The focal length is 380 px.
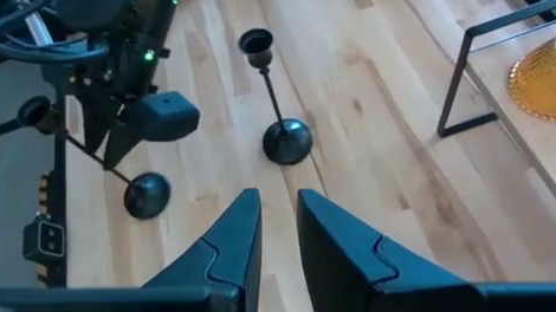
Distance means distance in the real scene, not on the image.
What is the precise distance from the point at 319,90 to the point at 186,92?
0.210 meters

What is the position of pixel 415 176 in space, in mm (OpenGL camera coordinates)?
(166, -24, -479)

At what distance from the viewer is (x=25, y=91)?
188.9 cm

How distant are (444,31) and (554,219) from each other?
0.284 m

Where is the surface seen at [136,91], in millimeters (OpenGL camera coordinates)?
(-140, 64, -368)

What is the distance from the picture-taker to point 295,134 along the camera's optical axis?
1.681ft

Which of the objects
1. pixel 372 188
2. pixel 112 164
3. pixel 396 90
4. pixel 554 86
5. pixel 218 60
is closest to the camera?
pixel 554 86

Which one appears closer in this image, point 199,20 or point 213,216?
point 213,216

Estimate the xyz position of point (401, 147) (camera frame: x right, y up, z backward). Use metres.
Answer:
(0.156, 0.012, -0.498)

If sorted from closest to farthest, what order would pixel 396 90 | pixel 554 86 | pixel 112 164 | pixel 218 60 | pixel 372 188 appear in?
pixel 554 86 < pixel 112 164 < pixel 372 188 < pixel 396 90 < pixel 218 60

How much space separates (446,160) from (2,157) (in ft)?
6.377

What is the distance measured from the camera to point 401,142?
0.500 m

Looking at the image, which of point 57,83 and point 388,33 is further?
point 388,33

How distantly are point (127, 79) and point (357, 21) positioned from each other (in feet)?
1.264

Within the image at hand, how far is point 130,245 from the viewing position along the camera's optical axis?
506 mm

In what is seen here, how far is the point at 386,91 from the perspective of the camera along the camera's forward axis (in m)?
0.536

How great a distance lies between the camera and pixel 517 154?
46.9 cm

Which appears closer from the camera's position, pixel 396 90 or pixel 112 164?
pixel 112 164

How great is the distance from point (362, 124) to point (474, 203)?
162 mm

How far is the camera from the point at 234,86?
0.588 metres

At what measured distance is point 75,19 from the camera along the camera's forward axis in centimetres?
28.8

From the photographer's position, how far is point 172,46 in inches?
25.58

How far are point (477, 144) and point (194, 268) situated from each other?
492mm
